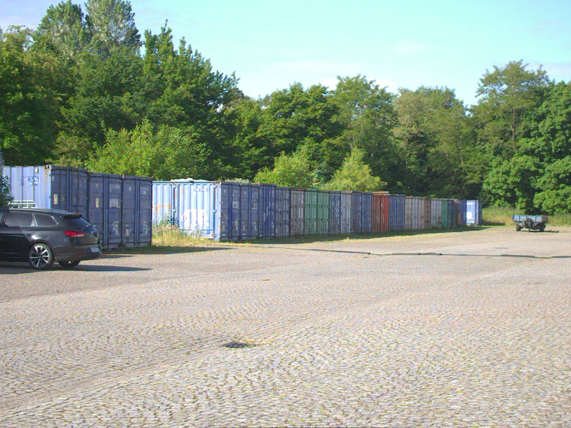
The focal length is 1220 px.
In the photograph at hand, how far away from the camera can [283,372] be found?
1195 cm

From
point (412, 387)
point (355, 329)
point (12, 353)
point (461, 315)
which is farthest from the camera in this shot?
point (461, 315)

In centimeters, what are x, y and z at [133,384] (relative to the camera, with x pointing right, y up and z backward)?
(-141, -157, -1135)

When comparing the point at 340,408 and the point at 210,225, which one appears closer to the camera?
the point at 340,408

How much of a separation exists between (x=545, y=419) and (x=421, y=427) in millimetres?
946

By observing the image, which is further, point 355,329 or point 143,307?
point 143,307

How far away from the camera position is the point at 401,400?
9.82 metres

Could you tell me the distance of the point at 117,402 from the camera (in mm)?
10073

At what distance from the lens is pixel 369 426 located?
8708 mm

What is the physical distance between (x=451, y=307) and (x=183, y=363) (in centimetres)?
825

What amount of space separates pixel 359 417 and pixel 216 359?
186 inches

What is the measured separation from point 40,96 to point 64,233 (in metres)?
47.3

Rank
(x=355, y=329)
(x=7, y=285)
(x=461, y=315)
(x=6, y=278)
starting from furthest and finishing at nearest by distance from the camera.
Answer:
1. (x=6, y=278)
2. (x=7, y=285)
3. (x=461, y=315)
4. (x=355, y=329)

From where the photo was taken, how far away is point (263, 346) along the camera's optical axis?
49.6ft

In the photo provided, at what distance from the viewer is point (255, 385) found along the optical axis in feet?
35.8

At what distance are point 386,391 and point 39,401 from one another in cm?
292

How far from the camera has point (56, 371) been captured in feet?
38.4

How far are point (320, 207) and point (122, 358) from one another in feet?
168

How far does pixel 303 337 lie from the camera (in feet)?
51.0

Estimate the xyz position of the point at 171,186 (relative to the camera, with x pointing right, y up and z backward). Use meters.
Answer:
(-4.86, 1.17, -52.21)

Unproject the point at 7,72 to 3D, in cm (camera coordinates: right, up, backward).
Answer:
(-1669, 845, -7363)

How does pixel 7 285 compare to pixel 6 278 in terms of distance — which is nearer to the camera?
pixel 7 285

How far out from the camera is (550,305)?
20.2 m
